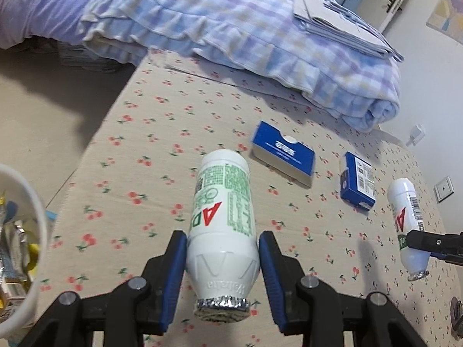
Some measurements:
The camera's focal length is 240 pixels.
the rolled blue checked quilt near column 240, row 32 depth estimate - 34.5 centimeters
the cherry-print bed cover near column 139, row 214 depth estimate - 20.6 centimeters
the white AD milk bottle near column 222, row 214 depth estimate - 11.8 centimeters
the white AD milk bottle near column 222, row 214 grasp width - 3.4 centimeters
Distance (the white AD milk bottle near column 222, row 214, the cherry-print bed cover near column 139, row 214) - 11.7 centimeters
